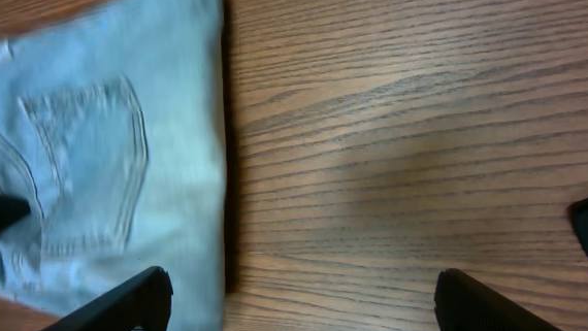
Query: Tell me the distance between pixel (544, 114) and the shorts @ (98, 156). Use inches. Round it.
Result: 12 inches.
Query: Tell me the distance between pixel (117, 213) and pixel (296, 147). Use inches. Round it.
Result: 6 inches.
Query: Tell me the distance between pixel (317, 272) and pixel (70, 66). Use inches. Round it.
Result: 10 inches.
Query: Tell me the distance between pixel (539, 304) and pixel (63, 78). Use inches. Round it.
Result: 15 inches.
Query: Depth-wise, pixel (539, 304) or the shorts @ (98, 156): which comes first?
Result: Pixel (539, 304).
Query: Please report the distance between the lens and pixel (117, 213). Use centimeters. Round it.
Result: 27 centimeters.
